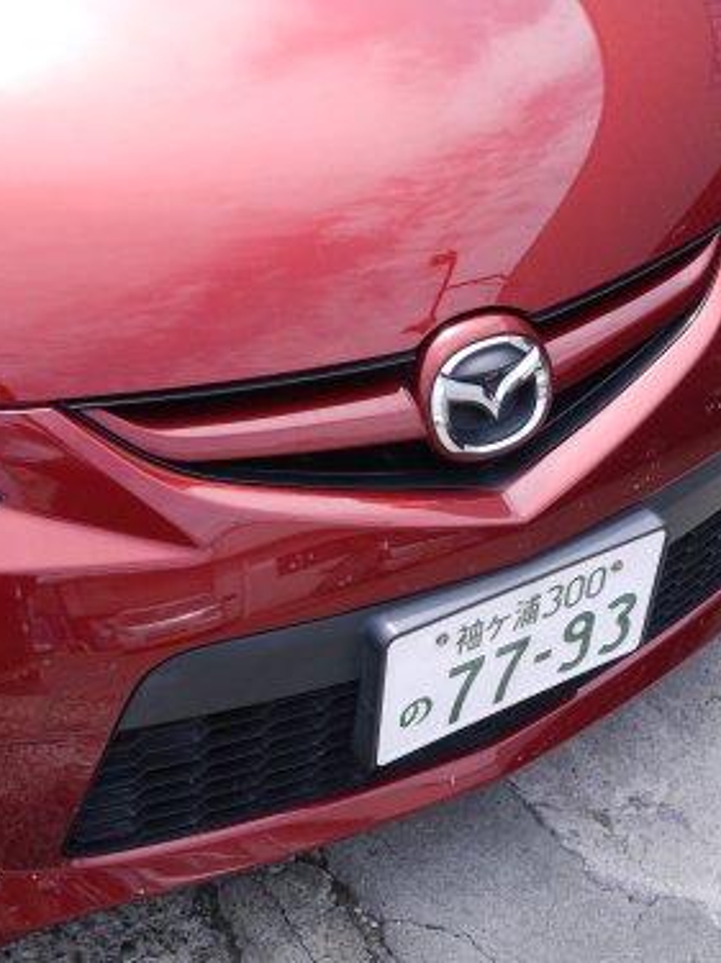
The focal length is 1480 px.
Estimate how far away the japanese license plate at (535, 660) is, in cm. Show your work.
Opposite edges: (375, 764), (664, 530)
True size ≈ 36.1 cm
Size in the image = √((664 - 375)² + (764 - 530)²) = 372 px
Depth = focal length · true size / size in the image = 1480 · 36.1 / 372 = 143.6 cm
